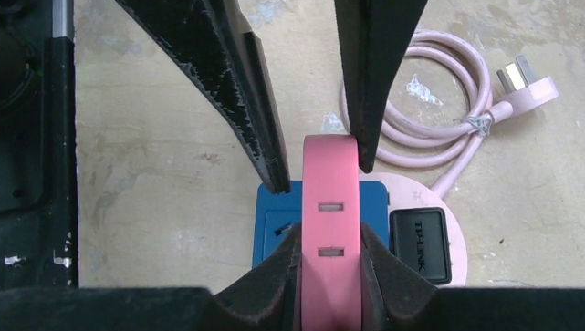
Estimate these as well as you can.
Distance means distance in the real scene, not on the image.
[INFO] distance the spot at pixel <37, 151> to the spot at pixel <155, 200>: 9 centimetres
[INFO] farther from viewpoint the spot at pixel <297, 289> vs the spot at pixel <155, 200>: the spot at pixel <155, 200>
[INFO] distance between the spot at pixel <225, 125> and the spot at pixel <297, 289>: 22 centimetres
